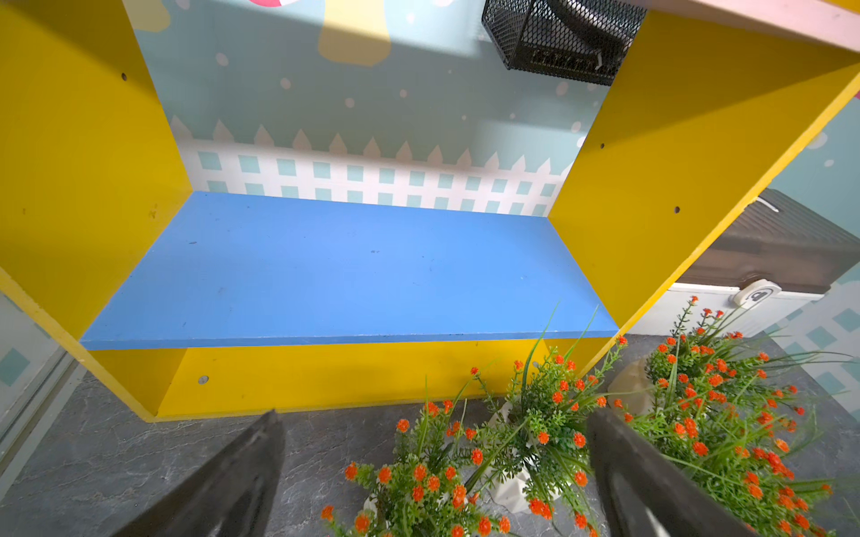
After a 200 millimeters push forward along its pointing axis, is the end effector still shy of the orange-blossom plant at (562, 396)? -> No.
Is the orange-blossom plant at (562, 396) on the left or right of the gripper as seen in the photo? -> Right.
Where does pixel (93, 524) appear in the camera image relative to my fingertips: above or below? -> Below.
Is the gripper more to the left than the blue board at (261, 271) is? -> No.
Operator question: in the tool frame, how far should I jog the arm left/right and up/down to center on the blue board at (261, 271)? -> Left by 173 millimeters, down by 57 millimeters.
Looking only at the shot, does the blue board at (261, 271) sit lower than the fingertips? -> No.
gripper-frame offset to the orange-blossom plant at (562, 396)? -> Right by 107 millimeters, down by 119 millimeters, forward by 113 millimeters.
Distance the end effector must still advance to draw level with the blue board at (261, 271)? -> 202 millimeters.
